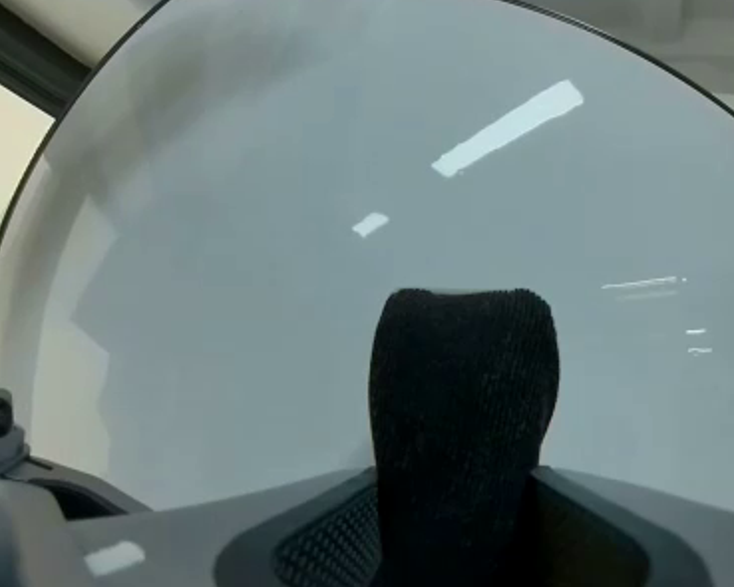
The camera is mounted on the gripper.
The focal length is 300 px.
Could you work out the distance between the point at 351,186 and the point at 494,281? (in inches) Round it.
5 in

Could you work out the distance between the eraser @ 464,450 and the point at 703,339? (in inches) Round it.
10 in

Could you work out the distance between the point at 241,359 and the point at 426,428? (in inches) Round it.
5 in

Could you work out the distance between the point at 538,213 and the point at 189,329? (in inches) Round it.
10 in

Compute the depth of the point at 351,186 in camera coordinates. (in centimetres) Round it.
21 cm

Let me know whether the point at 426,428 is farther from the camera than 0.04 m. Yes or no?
Yes

